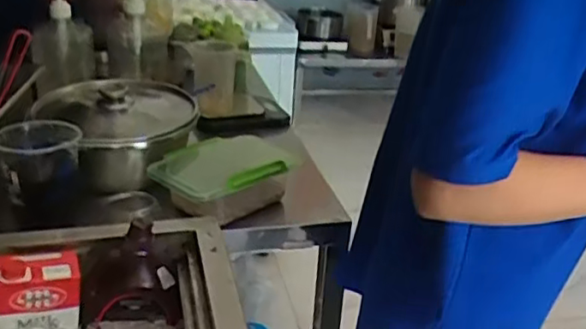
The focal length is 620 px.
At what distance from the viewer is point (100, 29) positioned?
1340mm

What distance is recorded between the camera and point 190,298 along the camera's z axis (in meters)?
0.733

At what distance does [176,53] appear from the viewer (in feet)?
4.647

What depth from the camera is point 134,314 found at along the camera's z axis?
2.493ft

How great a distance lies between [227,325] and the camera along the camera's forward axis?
2.081ft

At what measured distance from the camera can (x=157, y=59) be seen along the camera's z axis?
133.9 cm

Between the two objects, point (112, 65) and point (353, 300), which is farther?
point (112, 65)

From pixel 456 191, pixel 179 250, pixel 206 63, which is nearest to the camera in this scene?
pixel 456 191

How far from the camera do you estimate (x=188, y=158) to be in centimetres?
99.8

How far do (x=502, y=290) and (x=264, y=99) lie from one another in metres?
0.753

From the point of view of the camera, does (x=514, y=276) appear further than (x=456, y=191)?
Yes

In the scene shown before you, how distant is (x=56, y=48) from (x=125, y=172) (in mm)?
437

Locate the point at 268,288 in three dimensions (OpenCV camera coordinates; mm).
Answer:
(-64, 323, 1604)

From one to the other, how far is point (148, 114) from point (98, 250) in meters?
0.349

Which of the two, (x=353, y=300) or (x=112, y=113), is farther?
(x=112, y=113)

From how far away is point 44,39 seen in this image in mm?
1272

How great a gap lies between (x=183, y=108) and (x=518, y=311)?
61.7 centimetres

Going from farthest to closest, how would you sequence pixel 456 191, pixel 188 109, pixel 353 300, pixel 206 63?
pixel 206 63
pixel 188 109
pixel 353 300
pixel 456 191

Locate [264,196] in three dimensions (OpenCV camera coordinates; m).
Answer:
(-0.044, 0.049, 0.935)

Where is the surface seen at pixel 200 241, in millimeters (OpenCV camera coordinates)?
(-118, 97, 778)

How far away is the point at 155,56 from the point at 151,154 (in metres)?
0.440

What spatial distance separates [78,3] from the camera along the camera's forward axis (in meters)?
1.345

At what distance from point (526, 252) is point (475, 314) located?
0.399 feet
